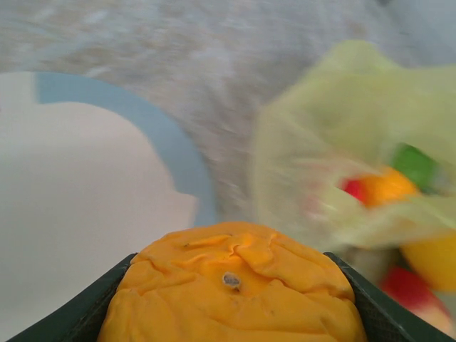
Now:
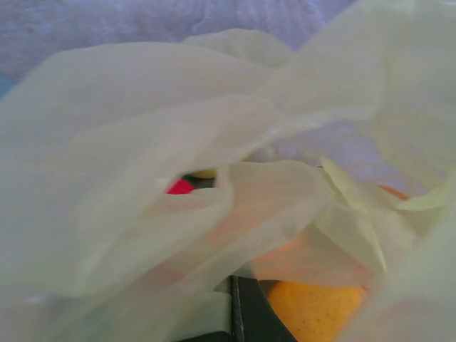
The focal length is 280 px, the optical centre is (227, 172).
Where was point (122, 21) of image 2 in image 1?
[226, 68]
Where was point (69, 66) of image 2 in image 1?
[194, 102]
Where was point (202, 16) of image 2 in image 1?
[282, 60]
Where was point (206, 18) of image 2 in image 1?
[285, 62]
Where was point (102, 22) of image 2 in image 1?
[213, 70]
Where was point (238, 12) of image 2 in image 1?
[309, 55]
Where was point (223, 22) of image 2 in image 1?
[298, 64]
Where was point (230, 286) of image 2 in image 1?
on the gripper
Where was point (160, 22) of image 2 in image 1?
[252, 67]
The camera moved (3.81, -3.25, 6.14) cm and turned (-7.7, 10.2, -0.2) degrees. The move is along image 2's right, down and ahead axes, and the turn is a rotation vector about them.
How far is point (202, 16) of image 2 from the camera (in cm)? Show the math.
In image 1: (282, 60)
Lens distortion: small
With the camera's turn undone = (282, 60) rotated by (7.7, -10.2, 0.2) degrees = (234, 16)
Parallax in x = 234 - 202 = 32 px
Pixels from centre = 234 - 227 = 7 px
Depth = (focal length × move right - pixels from centre × move ahead) / parallax = (280 × 3.81 - 7 × 6.14) / 32 = (1066.8 - 42.98) / 32 = 1023.82 / 32 = 32.0 cm
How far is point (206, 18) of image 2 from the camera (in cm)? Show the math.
In image 1: (285, 62)
Lens distortion: small
With the camera's turn undone = (285, 62) rotated by (7.7, -10.2, 0.2) degrees = (237, 19)
Parallax in x = 237 - 206 = 31 px
Pixels from centre = 237 - 227 = 10 px
Depth = (focal length × move right - pixels from centre × move ahead) / parallax = (280 × 3.81 - 10 × 6.14) / 31 = (1066.8 - 61.4) / 31 = 1005.4 / 31 = 32.4 cm
